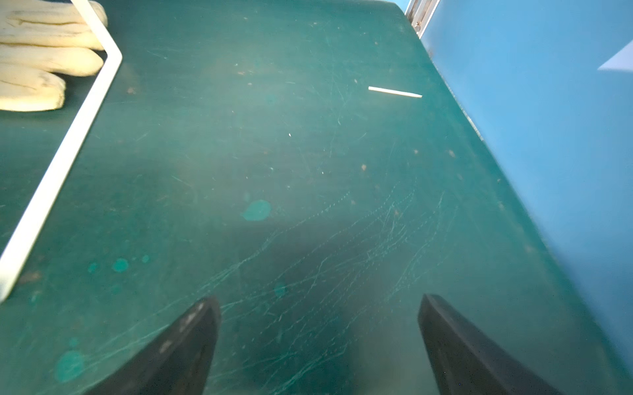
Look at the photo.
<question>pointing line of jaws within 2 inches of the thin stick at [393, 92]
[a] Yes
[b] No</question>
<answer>[b]</answer>
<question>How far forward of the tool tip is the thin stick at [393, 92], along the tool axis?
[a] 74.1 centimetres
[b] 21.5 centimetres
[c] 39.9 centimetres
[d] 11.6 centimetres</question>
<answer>[b]</answer>
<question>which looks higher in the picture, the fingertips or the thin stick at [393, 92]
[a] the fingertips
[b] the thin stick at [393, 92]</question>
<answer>[b]</answer>
